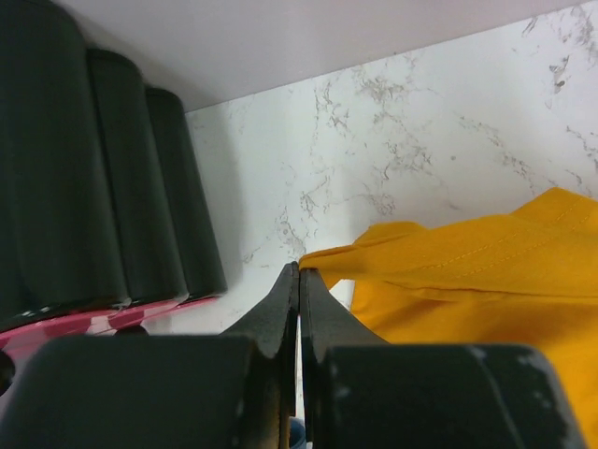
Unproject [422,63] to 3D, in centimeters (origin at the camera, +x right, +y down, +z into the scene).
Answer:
(10.2, -14.0, 31.3)

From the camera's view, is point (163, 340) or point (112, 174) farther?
point (112, 174)

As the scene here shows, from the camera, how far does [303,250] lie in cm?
32.2

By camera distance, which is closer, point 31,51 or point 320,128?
point 31,51

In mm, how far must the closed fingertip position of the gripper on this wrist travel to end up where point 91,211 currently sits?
128

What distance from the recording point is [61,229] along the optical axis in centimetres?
18.2

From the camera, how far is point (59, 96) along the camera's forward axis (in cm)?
20.8

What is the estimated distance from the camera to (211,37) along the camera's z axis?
10.79 inches

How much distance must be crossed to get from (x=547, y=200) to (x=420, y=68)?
0.148m

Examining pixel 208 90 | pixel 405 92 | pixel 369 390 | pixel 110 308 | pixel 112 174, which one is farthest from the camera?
pixel 208 90

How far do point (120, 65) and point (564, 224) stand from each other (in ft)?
1.130

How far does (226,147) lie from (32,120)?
0.178 m

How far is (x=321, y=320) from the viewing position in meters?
0.088

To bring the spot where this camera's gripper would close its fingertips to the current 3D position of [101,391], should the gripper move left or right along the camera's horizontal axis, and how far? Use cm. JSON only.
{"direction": "left", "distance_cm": 1.6}

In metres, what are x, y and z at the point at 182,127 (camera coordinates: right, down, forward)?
(-0.111, -0.090, 0.335)

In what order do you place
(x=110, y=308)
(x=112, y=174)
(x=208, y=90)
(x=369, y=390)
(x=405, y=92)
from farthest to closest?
(x=208, y=90), (x=405, y=92), (x=112, y=174), (x=110, y=308), (x=369, y=390)

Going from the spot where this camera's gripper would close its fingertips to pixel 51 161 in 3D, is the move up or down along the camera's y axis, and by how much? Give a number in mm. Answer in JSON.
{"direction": "up", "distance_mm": 53}

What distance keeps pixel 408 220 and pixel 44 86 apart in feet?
0.856

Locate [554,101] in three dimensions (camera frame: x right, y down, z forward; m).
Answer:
(0.193, -0.096, 0.280)

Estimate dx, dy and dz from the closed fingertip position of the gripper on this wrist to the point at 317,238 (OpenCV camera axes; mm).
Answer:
(13, -8, 170)

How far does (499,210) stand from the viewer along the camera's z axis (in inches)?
11.09

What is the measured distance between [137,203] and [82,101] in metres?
0.070

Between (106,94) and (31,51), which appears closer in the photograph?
(31,51)

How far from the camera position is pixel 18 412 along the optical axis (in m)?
0.030

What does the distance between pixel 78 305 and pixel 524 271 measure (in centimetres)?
26.2

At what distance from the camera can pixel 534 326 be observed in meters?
0.240

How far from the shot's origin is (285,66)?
32.0 cm
